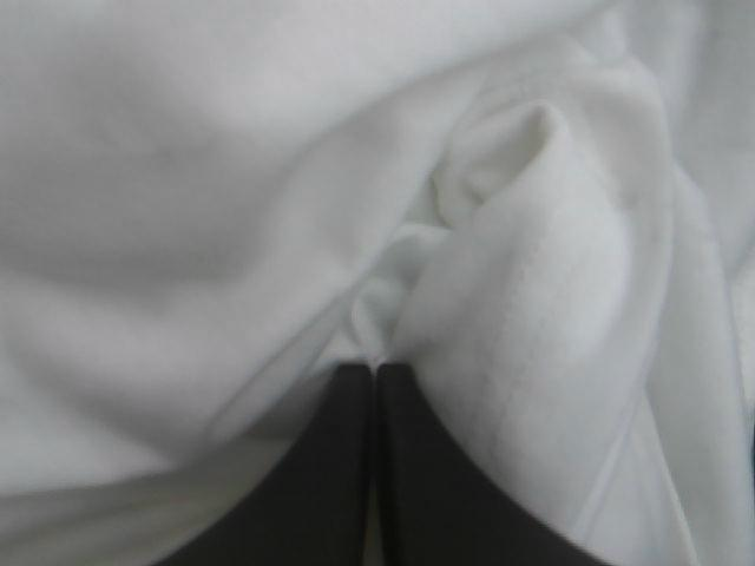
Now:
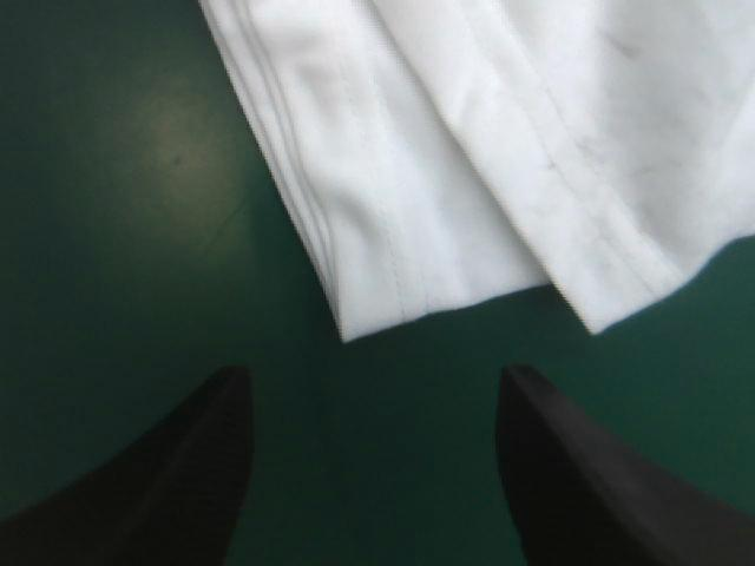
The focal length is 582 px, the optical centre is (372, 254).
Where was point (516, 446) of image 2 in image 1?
on the gripper
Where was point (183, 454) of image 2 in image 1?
on the gripper
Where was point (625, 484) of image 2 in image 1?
on the gripper
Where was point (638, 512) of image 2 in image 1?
on the gripper
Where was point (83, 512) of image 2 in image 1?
on the gripper
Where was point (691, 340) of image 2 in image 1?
out of view
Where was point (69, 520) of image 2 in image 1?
on the gripper
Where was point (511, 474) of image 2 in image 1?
on the gripper
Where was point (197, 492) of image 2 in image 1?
on the gripper
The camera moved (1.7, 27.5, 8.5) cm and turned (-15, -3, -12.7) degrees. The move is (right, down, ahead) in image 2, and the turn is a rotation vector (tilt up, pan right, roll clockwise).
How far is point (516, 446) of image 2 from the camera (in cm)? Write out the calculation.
In image 1: it moves with the camera, so can't triangulate
Depth ≈ 10.6 cm
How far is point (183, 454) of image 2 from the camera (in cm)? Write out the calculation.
In image 1: it moves with the camera, so can't triangulate
Depth ≈ 8.3 cm
